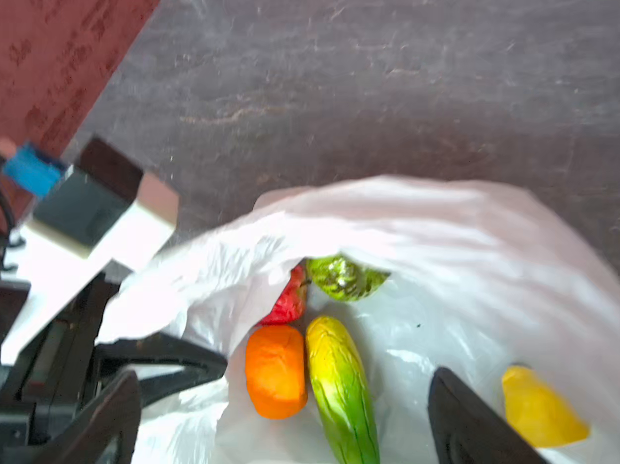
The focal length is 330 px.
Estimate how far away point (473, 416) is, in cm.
7.5
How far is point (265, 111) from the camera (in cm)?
47.5
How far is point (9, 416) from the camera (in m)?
0.128
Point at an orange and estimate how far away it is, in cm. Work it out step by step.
Pixel: (277, 343)
Edges: (246, 374), (304, 370)
Size in pixels = √((304 − 246)² + (374 − 370)²) = 58 px
Actual size ≈ 5.3 cm
Distance = focal length × actual size ÷ size in pixels = 330 × 5.3 ÷ 58 = 30.2 cm
